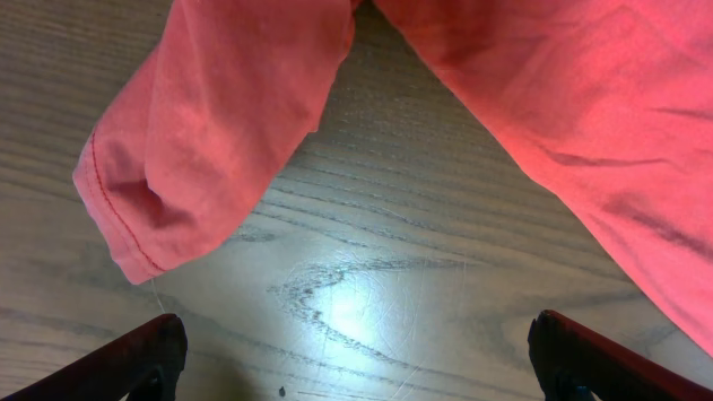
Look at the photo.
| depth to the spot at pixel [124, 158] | 16 cm. |
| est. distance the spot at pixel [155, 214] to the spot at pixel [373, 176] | 10 cm. |
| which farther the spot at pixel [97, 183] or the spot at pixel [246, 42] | The spot at pixel [97, 183]. |
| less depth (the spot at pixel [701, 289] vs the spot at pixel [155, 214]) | The spot at pixel [155, 214]. |
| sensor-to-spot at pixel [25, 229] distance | 19 cm. |
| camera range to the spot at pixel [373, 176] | 18 cm. |
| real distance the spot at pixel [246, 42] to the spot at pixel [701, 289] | 27 cm. |
